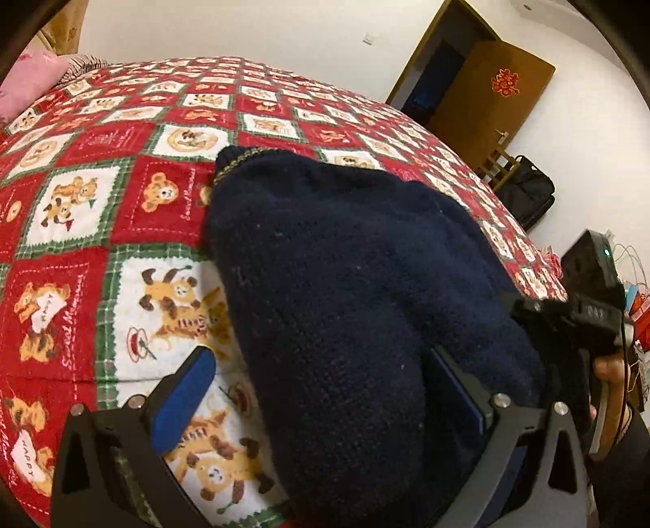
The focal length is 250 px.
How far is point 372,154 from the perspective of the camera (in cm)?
35.4

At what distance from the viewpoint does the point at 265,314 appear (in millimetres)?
93

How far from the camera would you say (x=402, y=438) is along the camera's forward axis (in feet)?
0.23

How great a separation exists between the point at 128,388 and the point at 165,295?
53 mm

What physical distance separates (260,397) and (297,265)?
5.5 centimetres

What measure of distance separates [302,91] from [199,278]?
2.212ft

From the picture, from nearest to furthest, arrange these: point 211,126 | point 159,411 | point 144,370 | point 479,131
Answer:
point 159,411 → point 144,370 → point 211,126 → point 479,131

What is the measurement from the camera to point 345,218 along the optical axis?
0.416 feet

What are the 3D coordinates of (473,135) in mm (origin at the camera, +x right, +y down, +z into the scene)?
(1565, -1425, 1826)

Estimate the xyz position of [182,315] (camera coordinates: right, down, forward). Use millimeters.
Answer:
(-68, 19, 111)

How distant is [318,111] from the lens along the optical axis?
1.447 feet

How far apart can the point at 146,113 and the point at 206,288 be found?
0.30 meters

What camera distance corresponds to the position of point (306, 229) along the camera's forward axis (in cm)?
11.6

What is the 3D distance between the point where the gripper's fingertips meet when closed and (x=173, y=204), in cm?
13.3

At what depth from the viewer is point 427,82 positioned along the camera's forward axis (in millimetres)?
2755

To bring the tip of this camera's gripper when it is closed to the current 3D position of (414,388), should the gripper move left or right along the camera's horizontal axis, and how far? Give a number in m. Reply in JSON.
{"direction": "right", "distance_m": 0.038}

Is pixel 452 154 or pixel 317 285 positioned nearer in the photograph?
pixel 317 285

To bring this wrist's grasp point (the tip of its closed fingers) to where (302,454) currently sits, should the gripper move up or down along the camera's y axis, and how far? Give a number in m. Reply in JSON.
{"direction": "down", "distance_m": 0.025}

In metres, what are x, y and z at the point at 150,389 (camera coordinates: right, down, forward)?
(-0.071, 0.048, 0.080)

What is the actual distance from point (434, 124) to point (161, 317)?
3.11 m

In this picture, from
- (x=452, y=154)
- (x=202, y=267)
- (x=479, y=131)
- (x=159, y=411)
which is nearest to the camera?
(x=159, y=411)

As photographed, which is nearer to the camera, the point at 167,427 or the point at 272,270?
the point at 167,427

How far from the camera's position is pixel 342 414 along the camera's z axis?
0.07 m

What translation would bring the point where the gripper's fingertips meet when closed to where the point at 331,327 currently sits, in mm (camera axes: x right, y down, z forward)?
(5, -17, -41)

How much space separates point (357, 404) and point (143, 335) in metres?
0.10

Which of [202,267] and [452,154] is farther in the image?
[452,154]

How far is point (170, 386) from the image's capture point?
0.237ft
